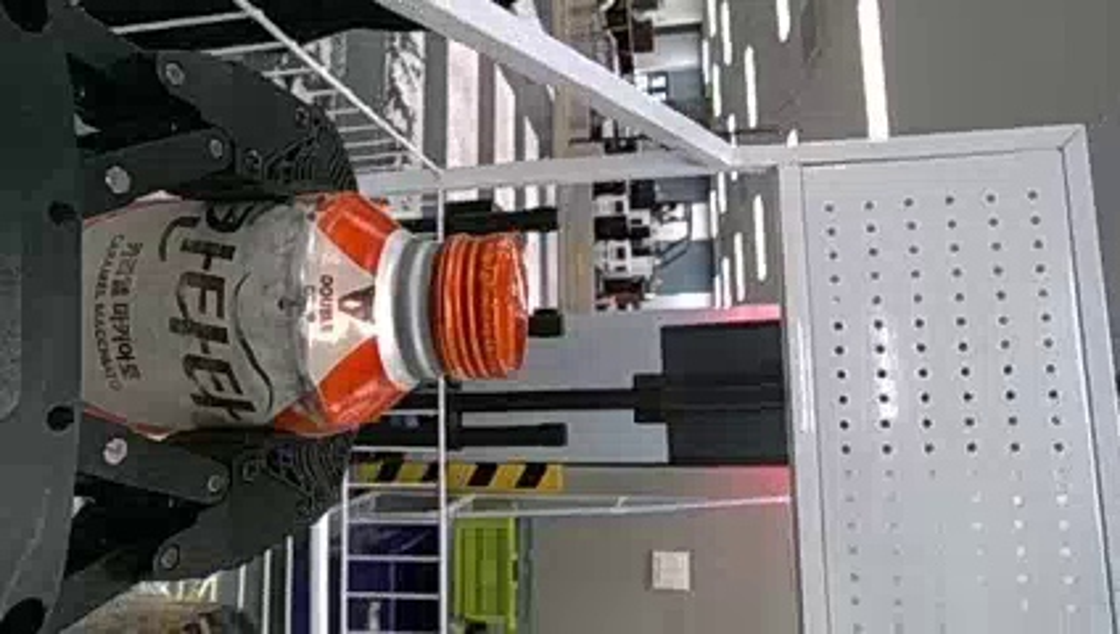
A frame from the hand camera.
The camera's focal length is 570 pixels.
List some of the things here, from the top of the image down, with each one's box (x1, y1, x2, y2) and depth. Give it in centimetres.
- white metal shelf rack: [359, 0, 1120, 634]; 36.0 cm
- green plastic crate: [454, 518, 518, 631]; 170.4 cm

